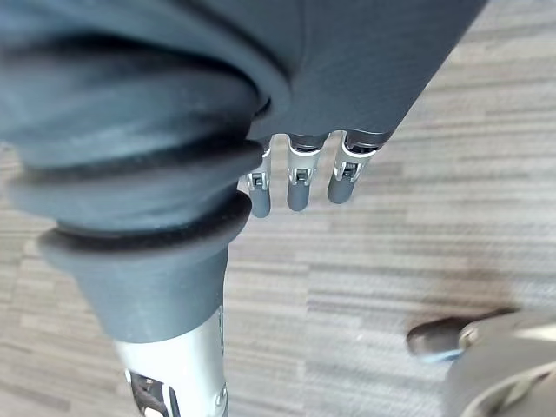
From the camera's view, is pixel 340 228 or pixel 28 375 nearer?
pixel 340 228

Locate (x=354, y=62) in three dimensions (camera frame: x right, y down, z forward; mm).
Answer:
(21, -40, 68)

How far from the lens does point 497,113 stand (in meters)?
0.46

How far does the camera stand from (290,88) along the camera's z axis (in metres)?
0.07

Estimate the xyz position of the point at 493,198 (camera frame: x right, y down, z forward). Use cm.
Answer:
(36.8, -3.4, 43.6)

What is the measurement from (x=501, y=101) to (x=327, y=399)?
0.60 meters

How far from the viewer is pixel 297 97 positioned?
79 millimetres

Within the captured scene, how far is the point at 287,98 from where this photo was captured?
0.245 ft

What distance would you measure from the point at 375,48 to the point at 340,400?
20.66 inches

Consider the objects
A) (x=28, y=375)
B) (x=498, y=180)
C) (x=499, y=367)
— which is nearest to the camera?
(x=499, y=367)

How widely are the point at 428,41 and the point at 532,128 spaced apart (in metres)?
0.56

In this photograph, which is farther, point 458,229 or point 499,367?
point 458,229

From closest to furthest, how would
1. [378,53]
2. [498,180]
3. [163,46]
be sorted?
[163,46]
[378,53]
[498,180]

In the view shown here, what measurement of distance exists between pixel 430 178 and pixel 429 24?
0.48m

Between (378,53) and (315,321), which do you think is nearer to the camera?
(378,53)

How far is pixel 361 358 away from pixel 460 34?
1.611 ft

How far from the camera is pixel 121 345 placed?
0.07 m

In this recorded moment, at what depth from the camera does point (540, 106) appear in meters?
0.44

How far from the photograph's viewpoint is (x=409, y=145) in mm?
489

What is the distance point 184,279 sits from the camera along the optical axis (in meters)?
0.06

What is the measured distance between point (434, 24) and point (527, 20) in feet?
2.25

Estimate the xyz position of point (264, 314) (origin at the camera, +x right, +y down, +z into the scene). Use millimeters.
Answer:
(-12, 180, 501)

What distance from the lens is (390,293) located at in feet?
1.50
